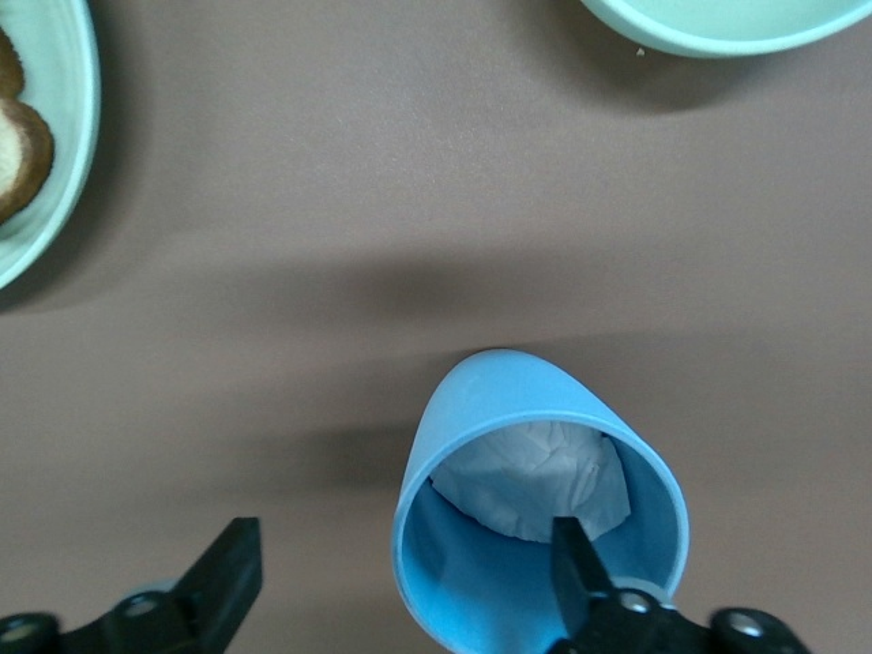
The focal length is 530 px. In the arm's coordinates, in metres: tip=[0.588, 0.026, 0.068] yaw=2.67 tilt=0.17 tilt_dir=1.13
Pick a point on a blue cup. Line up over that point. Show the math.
Blue cup: at (473, 585)
Going straight down, the gripper lands at: (407, 532)
Offset right in the picture ≈ 0.022 m
Offset up in the picture ≈ -0.020 m
Picture right, in the arm's axes = (cos(yaw), sin(yaw)) = (cos(2.67), sin(2.67)) = (-0.891, 0.454)
Picture up, in the arm's axes = (-sin(yaw), cos(yaw)) = (-0.454, -0.891)
Move = offset right × picture right + offset up × picture up = 0.022 × (-0.891, 0.454) + (-0.020) × (-0.454, -0.891) = (-0.011, 0.028) m
Goal = tip + move = (0.588, 0.026) + (-0.011, 0.028) = (0.577, 0.054) m
Length of the move = √((-0.011)² + 0.028²) = 0.030 m
Lined up before the move (within 0.02 m)? 0.030 ≥ 0.02, so no
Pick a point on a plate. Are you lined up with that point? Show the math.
Plate: at (49, 33)
Going straight down, the gripper lands at: (407, 532)
Offset right in the picture ≈ -0.131 m
Offset up in the picture ≈ 0.162 m
Picture right, in the arm's axes = (cos(yaw), sin(yaw)) = (cos(2.67), sin(2.67)) = (-0.891, 0.454)
Picture up, in the arm's axes = (-sin(yaw), cos(yaw)) = (-0.454, -0.891)
Move = offset right × picture right + offset up × picture up = -0.131 × (-0.891, 0.454) + 0.162 × (-0.454, -0.891) = (0.043, -0.204) m
Goal = tip + move = (0.588, 0.026) + (0.043, -0.204) = (0.631, -0.178) m
Length of the move = √(0.043² + (-0.204)²) = 0.208 m
Lined up (within 0.02 m)? 0.208 ≥ 0.02, so no
